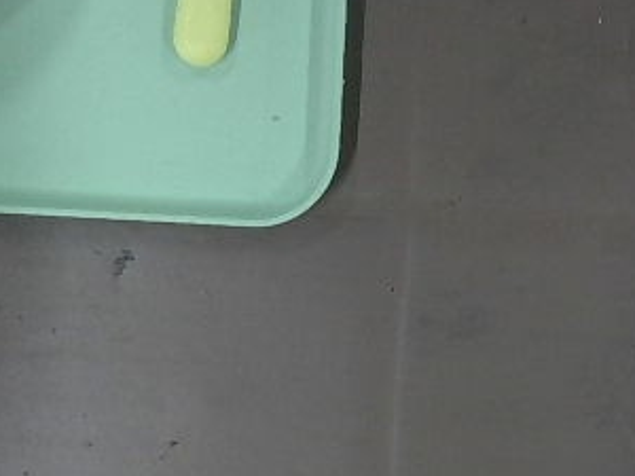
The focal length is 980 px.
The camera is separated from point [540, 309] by 41.7 cm.
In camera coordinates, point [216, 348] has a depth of 42.1 cm.
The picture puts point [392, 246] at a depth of 41.6 cm.
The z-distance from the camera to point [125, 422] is 42.5 cm.
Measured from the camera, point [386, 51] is 41.0 cm away.
